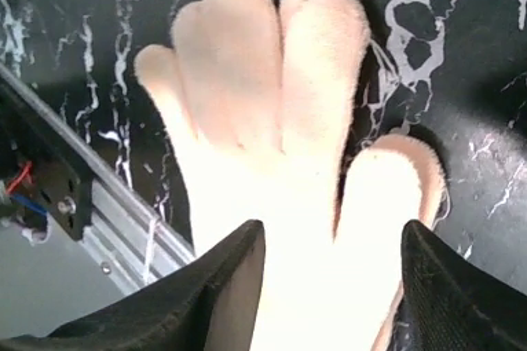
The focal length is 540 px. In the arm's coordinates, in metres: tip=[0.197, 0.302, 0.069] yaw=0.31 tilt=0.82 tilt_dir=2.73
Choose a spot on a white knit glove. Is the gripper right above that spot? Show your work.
White knit glove: at (253, 90)
Going straight down, the gripper lands at: (416, 185)
Gap right in the picture ≈ -0.074 m
Gap up in the picture ≈ 0.022 m
Picture right, in the arm's axes = (cos(yaw), sin(yaw)) = (cos(0.31), sin(0.31)) = (0.952, 0.305)
Picture up, in the arm's axes = (-sin(yaw), cos(yaw)) = (-0.305, 0.952)
Move = gap right × picture right + gap up × picture up = -0.074 × (0.952, 0.305) + 0.022 × (-0.305, 0.952) = (-0.077, -0.002) m
New position = tip + move = (0.197, 0.302) + (-0.077, -0.002) = (0.120, 0.300) m
Distance to move = √((-0.077)² + (-0.002)²) = 0.077 m
Lined up (within 0.02 m)? 0.077 ≥ 0.02, so no
